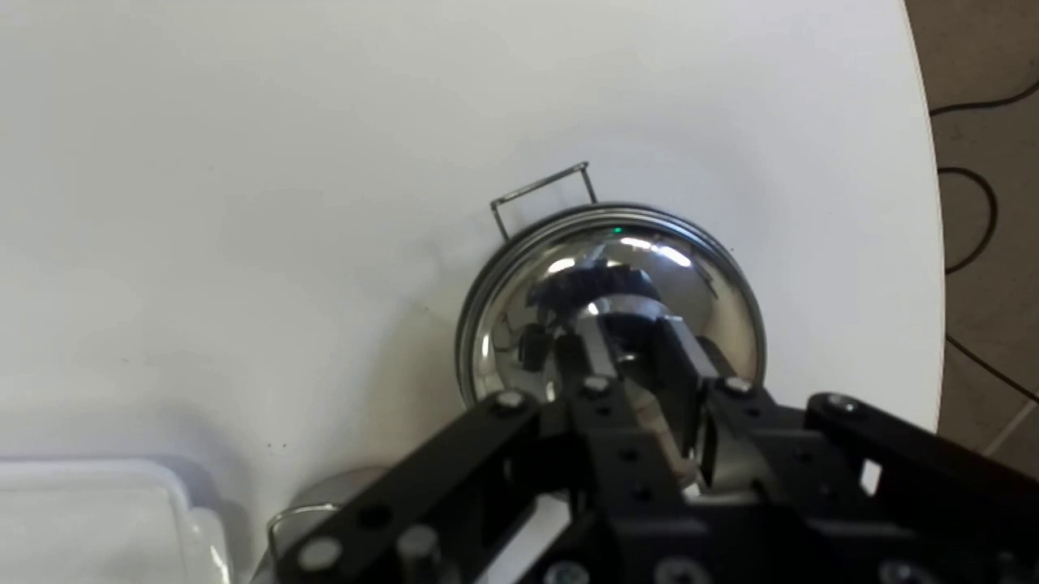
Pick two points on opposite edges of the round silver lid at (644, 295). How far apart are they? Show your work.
Physical size ≈ 9.9 cm
Endpoints: (462, 311), (749, 287)
Size in the image = √((749 - 462)² + (311 - 287)²) = 288 px
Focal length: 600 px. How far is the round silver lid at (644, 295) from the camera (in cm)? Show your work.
Depth = focal length × physical size / size in the image = 600 × 9.9 / 288 = 20.6 cm
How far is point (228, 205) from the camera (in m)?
0.220
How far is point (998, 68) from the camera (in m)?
0.997
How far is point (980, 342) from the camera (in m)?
1.134
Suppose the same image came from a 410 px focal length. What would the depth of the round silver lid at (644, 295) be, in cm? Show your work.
Depth = focal length × physical size / size in the image = 410 × 9.9 / 288 = 14.1 cm
